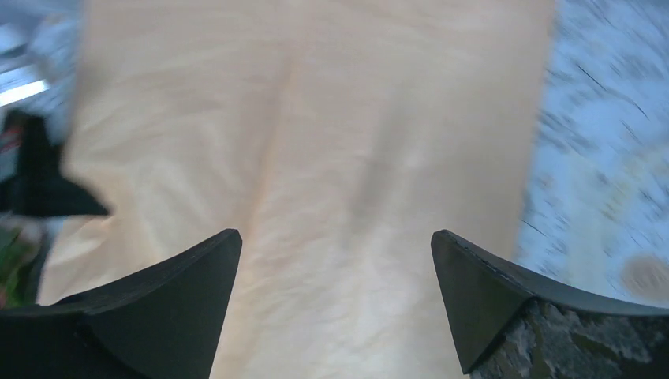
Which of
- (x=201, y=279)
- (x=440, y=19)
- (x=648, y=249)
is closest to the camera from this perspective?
(x=201, y=279)

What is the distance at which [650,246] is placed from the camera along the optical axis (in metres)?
0.274

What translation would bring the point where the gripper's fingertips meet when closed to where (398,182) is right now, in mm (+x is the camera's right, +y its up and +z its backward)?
(61, 29, -190)

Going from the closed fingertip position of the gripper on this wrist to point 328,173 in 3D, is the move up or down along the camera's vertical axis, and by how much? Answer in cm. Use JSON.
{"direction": "up", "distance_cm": 4.0}

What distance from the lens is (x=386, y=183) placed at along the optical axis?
34.3cm

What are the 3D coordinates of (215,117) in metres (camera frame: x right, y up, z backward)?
(-0.149, 0.093, -0.415)

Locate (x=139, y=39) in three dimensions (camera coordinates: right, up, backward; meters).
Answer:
(-0.255, 0.198, -0.433)

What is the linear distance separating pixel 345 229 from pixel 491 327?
258 millimetres

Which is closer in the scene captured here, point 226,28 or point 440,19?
point 440,19

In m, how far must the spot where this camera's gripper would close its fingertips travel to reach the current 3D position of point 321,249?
0.209

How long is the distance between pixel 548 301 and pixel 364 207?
27.7cm

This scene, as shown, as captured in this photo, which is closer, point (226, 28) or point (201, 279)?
point (201, 279)

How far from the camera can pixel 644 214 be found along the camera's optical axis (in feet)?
0.910

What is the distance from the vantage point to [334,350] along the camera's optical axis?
337mm

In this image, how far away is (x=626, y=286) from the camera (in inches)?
10.82

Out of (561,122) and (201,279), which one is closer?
(201,279)

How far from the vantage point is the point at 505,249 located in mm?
304

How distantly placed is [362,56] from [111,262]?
0.358 m

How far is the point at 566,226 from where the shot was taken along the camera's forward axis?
0.960 ft

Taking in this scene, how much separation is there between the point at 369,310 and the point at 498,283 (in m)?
0.260

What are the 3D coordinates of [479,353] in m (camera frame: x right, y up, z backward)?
(0.042, -0.048, -0.101)

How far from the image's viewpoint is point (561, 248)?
292 millimetres

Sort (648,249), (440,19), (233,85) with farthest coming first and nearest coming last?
(233,85), (440,19), (648,249)

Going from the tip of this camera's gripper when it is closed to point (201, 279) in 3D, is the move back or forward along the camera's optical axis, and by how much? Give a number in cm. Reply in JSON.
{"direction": "back", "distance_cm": 4.1}

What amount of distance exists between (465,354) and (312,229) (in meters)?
0.257

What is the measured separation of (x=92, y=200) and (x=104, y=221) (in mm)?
25

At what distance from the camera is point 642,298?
0.271 metres
